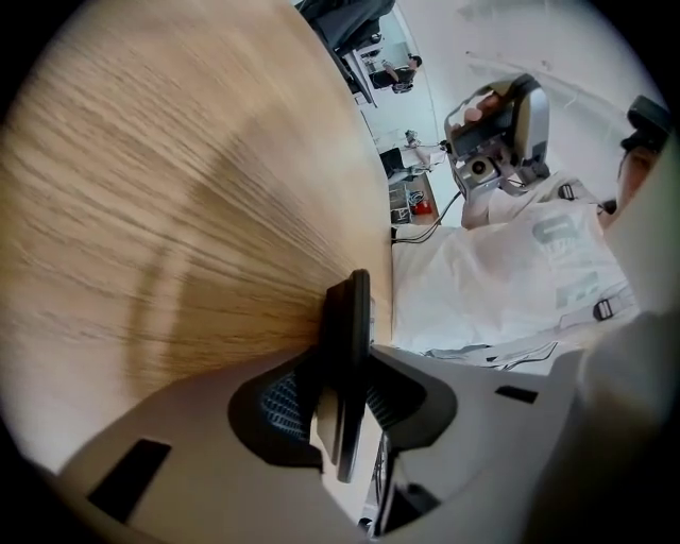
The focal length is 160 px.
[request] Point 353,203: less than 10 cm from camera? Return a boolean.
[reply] false
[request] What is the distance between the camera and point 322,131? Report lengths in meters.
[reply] 0.150 m
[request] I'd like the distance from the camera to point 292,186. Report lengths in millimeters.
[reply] 108 mm
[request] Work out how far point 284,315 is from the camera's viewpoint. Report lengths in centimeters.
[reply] 9.5 cm
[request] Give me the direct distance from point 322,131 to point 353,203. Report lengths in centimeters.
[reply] 9.9 cm
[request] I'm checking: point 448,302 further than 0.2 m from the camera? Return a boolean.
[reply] true
